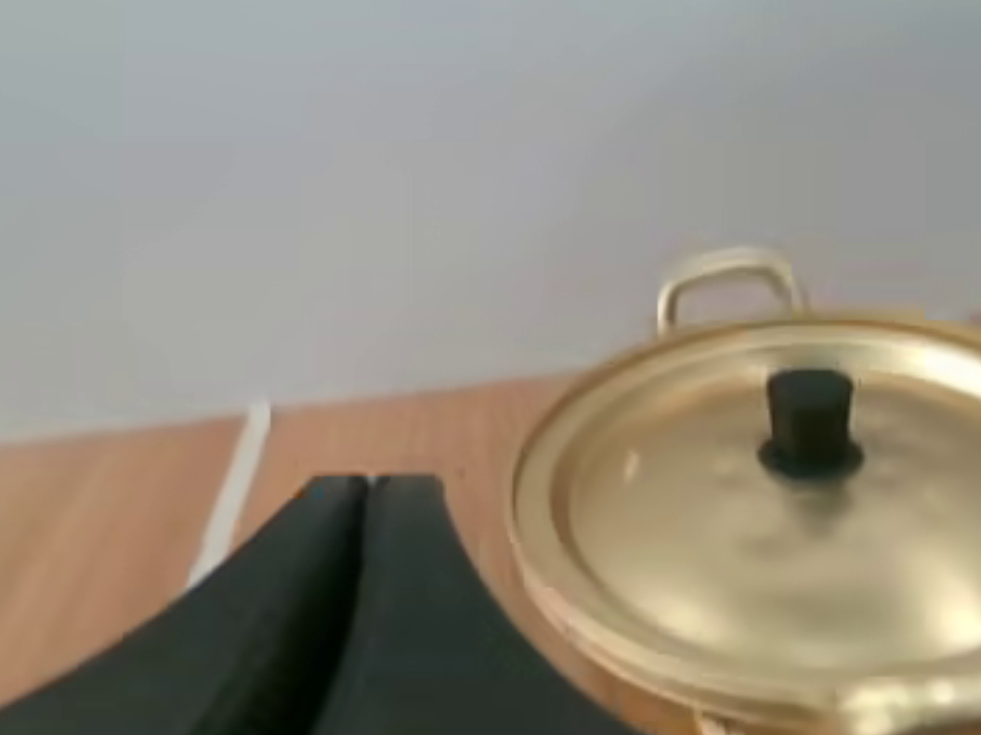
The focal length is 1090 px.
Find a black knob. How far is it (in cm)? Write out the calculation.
Pixel: (809, 444)
Opposite edges: (810, 368), (810, 477)
Size in the image = 477 - 368 = 109 px
Real size ≈ 2.9 cm
Depth = focal length * real size / size in the image = 1090 * 2.9 / 109 = 29.0 cm
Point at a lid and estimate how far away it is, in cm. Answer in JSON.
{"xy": [804, 505], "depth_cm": 27.8}
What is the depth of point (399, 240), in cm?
49.2
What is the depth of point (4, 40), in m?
0.450
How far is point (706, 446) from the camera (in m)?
0.312
